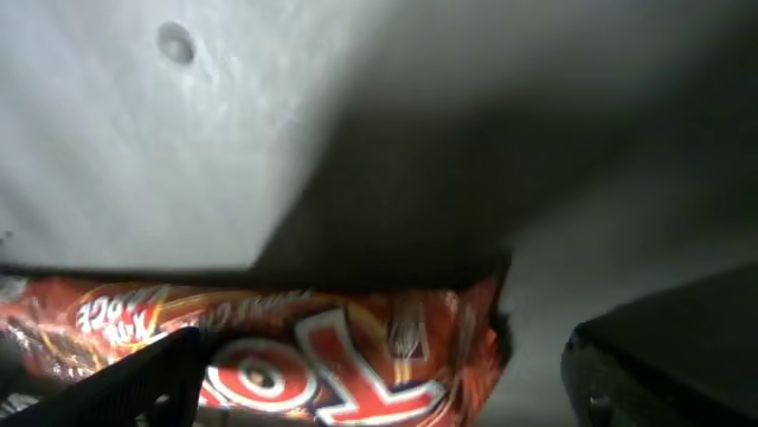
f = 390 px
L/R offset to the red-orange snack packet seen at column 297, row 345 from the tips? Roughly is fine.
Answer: Left 18 millimeters
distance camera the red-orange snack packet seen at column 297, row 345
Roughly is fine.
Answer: Approximately 87 millimeters
